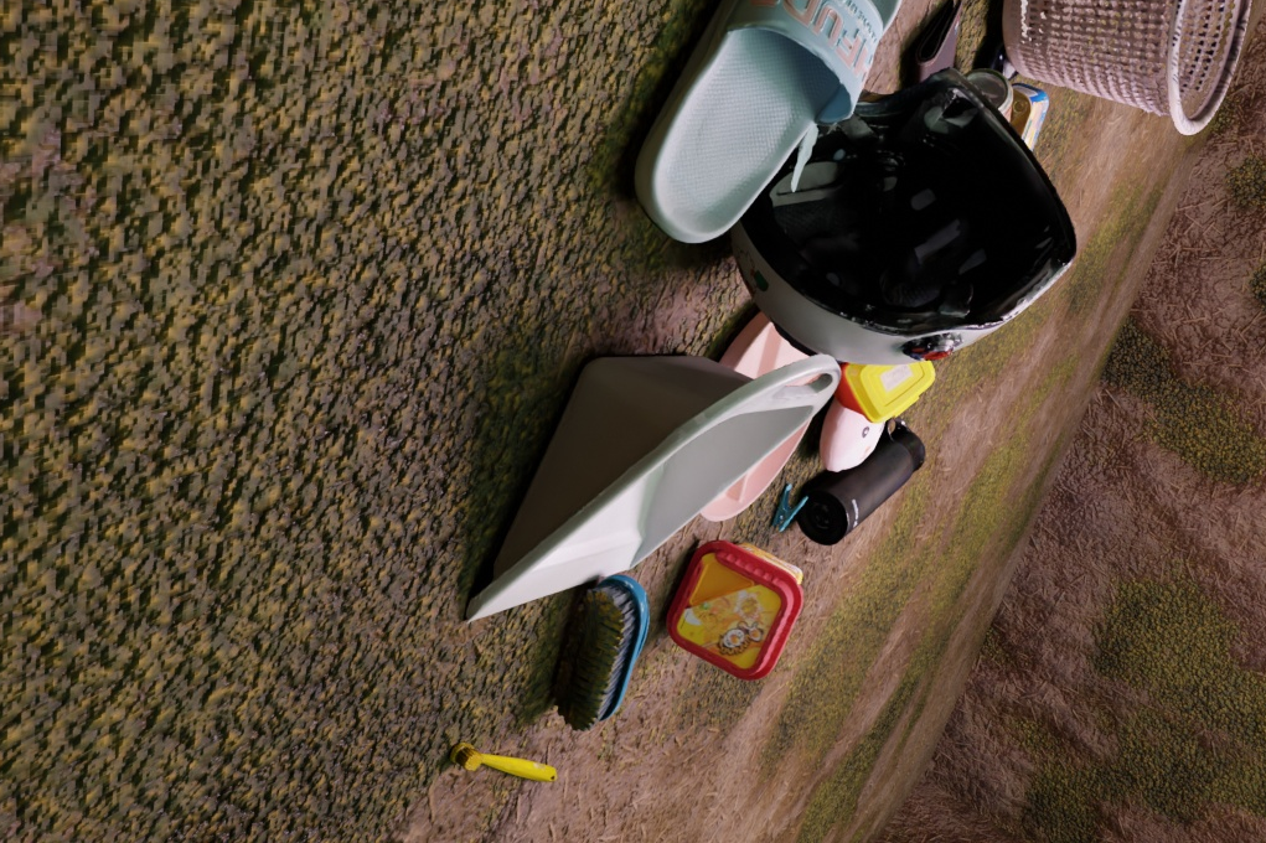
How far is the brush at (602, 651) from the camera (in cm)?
95.1
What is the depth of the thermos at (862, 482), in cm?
138.1
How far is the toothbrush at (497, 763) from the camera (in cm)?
93.6
